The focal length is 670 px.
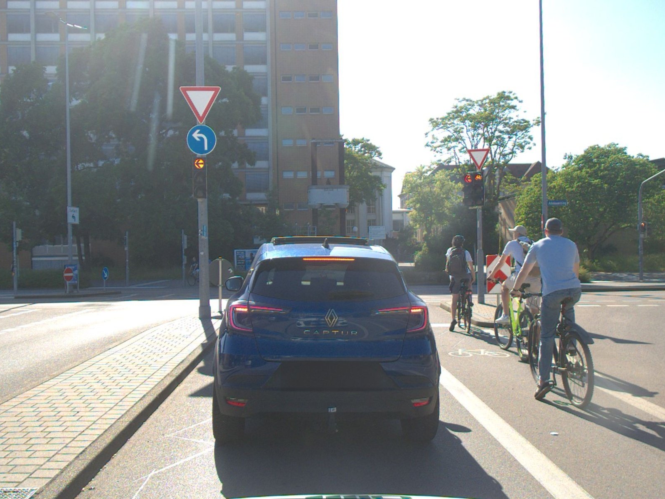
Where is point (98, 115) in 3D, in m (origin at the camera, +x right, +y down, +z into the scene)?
(-17.07, -9.31, 48.63)

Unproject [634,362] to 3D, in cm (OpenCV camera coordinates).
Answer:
(414, 147, 928)

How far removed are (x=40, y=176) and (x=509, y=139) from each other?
42.0m

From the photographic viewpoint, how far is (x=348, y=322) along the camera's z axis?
487cm

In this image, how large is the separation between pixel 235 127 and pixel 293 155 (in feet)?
51.1

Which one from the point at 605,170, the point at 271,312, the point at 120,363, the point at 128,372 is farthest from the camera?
the point at 605,170

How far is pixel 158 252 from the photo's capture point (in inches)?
2482

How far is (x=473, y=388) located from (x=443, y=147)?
66.3 m

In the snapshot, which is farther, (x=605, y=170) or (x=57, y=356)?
(x=605, y=170)

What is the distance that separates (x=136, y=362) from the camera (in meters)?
8.32

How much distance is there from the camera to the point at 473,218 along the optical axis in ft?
130

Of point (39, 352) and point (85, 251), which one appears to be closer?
point (39, 352)

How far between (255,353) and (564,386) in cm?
420

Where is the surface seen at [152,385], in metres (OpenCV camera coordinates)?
(-1.87, 1.34, 6.95)

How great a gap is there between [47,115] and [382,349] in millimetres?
50155

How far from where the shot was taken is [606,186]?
42.3m

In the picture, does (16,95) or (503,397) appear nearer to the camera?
(503,397)

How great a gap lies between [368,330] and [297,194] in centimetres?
7501

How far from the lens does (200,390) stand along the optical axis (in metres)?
7.30

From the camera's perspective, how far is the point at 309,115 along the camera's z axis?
3133 inches

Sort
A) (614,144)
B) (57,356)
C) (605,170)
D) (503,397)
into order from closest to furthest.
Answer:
1. (503,397)
2. (57,356)
3. (605,170)
4. (614,144)

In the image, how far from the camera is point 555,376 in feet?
23.0

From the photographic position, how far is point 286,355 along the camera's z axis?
4845mm
